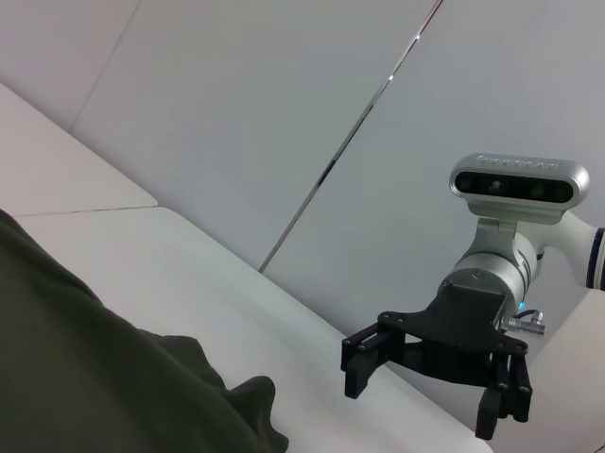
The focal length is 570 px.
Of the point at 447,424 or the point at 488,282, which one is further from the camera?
the point at 447,424

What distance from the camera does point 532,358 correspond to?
77.1 cm

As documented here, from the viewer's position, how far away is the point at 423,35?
2.450 feet

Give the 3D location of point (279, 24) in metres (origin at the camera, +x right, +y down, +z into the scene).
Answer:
(-0.023, -0.279, 0.786)

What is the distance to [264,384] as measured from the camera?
0.49 metres

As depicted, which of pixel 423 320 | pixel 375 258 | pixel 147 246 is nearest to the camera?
pixel 423 320

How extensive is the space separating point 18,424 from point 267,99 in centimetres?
56.4

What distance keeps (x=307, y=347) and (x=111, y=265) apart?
0.806 ft

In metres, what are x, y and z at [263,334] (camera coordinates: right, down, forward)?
(-0.036, 0.117, 0.638)

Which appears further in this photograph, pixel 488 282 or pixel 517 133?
pixel 517 133

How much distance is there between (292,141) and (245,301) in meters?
0.24

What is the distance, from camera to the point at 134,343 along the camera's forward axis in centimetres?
42.3

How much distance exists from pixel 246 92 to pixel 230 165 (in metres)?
0.10

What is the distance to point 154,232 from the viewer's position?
71.9 centimetres

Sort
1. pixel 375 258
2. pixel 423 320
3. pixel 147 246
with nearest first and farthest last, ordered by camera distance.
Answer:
1. pixel 423 320
2. pixel 147 246
3. pixel 375 258

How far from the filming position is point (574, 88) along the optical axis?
0.71 metres

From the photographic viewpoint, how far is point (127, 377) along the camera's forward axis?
0.41m

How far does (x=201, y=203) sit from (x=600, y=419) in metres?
0.61

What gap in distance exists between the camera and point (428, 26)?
0.74 meters

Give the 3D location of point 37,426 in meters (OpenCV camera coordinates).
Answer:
(-0.150, 0.115, 0.338)

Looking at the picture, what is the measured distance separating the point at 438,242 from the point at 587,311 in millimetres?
209

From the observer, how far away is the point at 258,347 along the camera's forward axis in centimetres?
60.3
